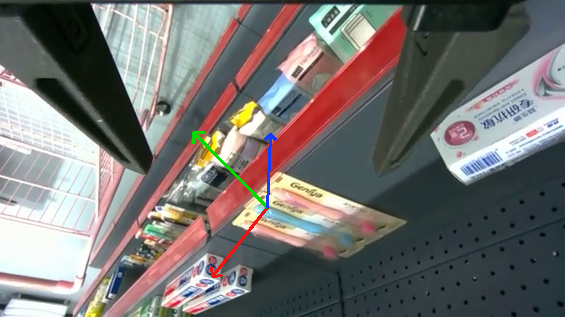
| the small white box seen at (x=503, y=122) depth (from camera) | 259 mm. |
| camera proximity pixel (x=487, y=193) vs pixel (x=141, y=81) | Pixel (x=487, y=193). |
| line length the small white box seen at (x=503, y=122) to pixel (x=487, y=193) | 205 mm. |
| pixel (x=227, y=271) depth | 586 mm. |
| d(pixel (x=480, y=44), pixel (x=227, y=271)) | 598 mm. |
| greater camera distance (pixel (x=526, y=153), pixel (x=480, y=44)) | Pixel (x=526, y=153). |
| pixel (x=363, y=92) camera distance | 281 mm. |
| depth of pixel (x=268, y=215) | 416 mm. |
